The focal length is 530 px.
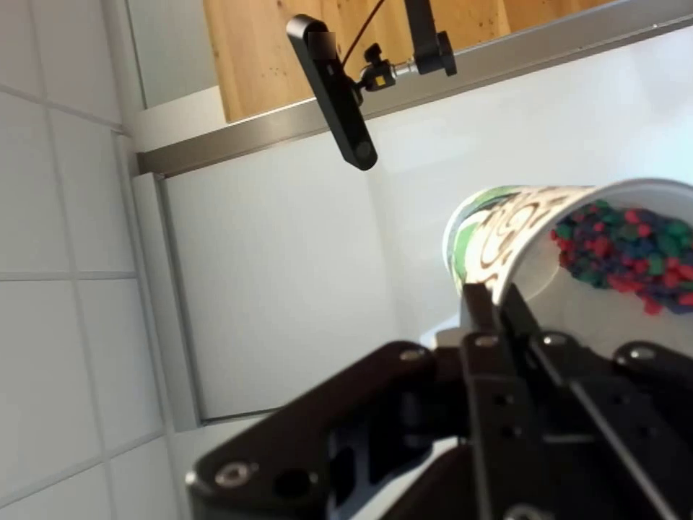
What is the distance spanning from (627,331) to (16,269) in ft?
5.701

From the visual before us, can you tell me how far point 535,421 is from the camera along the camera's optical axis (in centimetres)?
8.9

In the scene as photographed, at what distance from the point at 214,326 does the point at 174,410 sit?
332 millimetres

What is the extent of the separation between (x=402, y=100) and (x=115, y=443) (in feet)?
4.806

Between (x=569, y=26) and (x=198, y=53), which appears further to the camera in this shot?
(x=198, y=53)

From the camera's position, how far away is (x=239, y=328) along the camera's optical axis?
1.979 m

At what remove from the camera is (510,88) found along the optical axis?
165.6 cm

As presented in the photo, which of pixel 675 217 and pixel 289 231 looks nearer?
pixel 675 217

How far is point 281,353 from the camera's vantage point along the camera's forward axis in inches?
75.67

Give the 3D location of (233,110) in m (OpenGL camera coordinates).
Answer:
(-0.426, 0.570, -2.062)

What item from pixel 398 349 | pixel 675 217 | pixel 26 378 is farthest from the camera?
pixel 26 378

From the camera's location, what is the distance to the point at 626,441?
82 millimetres

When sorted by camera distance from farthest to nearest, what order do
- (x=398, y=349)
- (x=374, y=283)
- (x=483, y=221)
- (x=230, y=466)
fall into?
(x=374, y=283) → (x=483, y=221) → (x=398, y=349) → (x=230, y=466)

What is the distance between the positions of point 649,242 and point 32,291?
5.791ft

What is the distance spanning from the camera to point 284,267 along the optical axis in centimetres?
192.6

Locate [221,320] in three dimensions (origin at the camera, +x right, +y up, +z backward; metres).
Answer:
(-0.459, -0.223, -2.004)

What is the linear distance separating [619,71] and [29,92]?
1.814m

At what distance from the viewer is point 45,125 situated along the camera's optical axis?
5.833 feet

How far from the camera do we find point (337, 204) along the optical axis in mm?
1864

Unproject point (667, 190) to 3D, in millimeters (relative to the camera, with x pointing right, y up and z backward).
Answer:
(98, 21, -154)

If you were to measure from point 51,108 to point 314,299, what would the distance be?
1049mm

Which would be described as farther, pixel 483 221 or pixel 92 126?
pixel 92 126

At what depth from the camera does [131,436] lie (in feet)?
6.039
